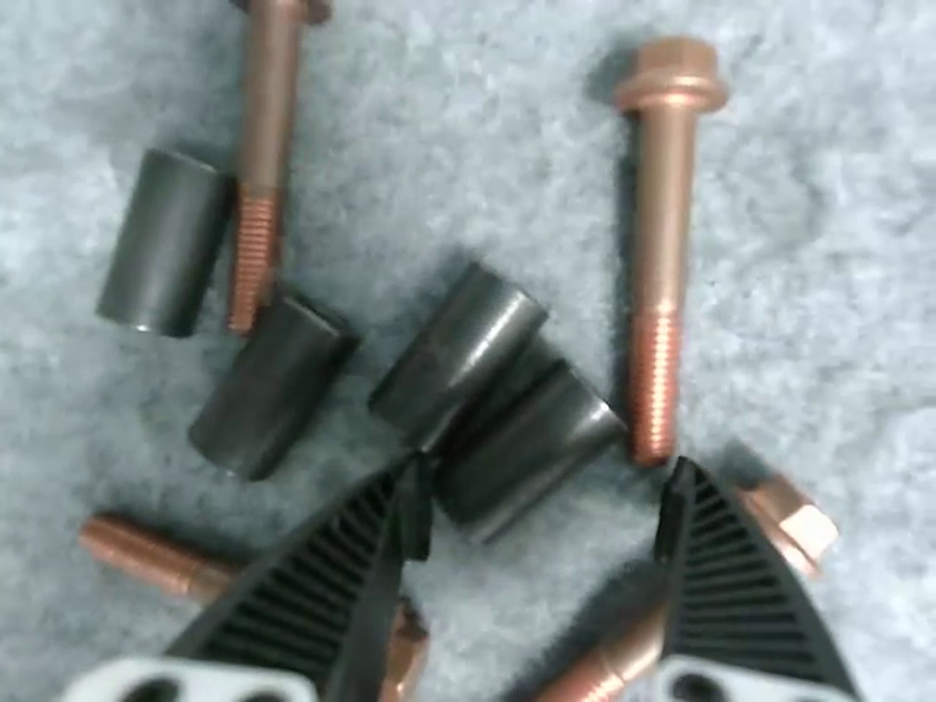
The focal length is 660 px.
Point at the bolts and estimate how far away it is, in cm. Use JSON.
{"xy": [666, 220], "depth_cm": 11.5}
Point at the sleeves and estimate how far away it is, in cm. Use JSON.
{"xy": [271, 383], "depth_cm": 11.7}
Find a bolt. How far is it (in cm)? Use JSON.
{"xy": [265, 146], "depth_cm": 12.5}
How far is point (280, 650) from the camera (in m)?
0.082
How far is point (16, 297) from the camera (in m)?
0.137
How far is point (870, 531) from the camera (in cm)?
11.6
